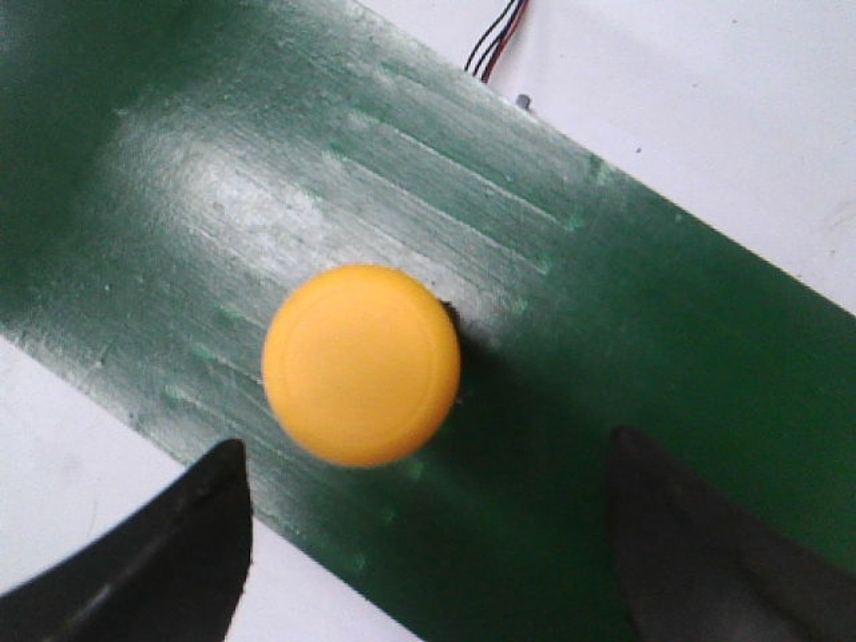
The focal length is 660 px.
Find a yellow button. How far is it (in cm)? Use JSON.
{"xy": [361, 360], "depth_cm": 12.2}
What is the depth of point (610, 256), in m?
0.198
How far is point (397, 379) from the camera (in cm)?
12.1
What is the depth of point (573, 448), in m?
0.195
